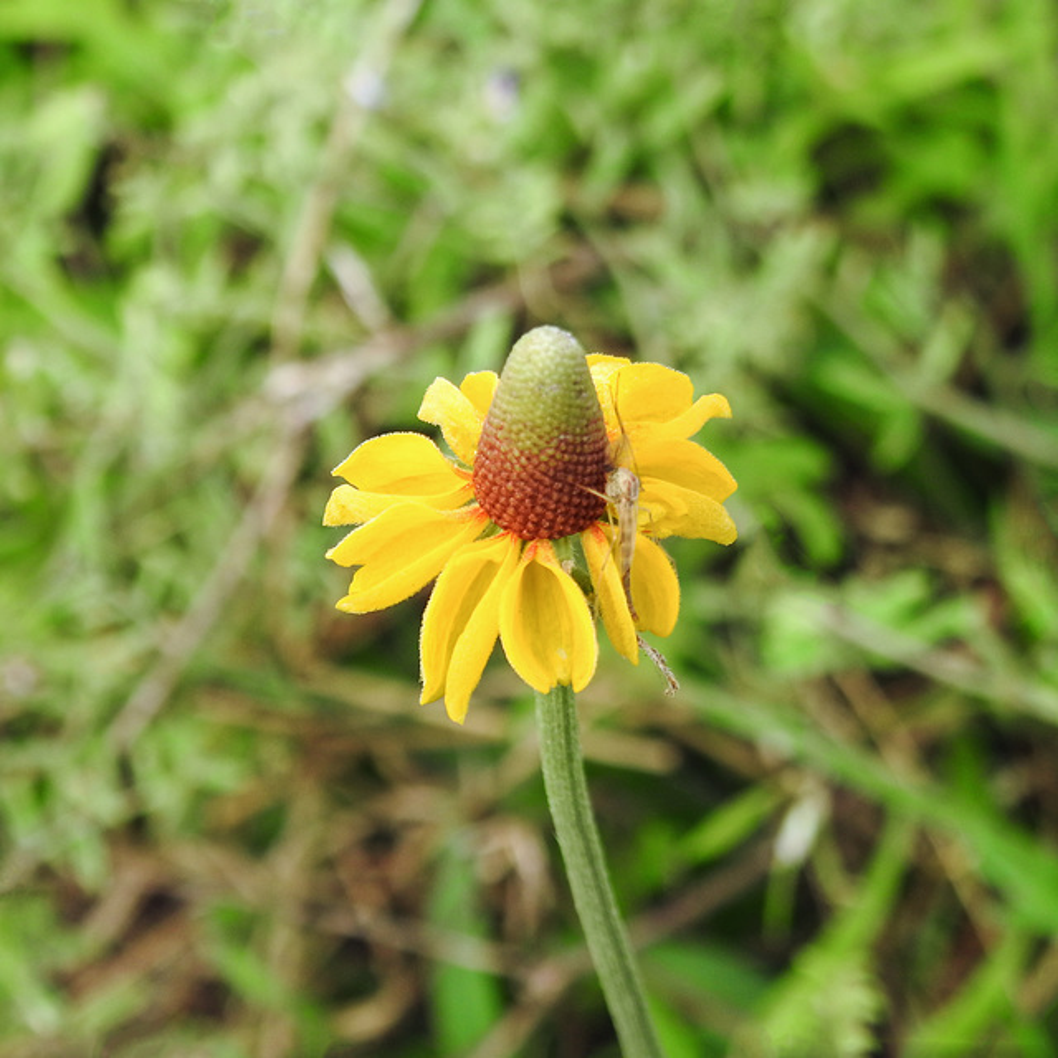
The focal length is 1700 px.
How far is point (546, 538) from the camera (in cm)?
15.3
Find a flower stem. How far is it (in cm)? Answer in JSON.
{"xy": [592, 872], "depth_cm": 15.0}
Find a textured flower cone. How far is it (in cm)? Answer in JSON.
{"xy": [544, 442], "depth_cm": 14.8}
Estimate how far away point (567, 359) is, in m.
0.146
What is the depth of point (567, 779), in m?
0.146
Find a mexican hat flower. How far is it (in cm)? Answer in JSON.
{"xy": [533, 513], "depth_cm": 15.2}
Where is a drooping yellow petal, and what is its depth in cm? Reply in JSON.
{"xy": [465, 620], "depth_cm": 15.7}
